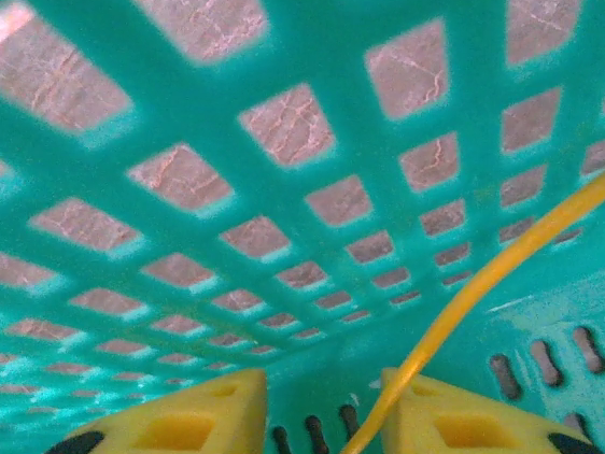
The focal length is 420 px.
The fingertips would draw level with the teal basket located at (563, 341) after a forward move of 0.007 m.
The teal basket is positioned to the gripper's right.
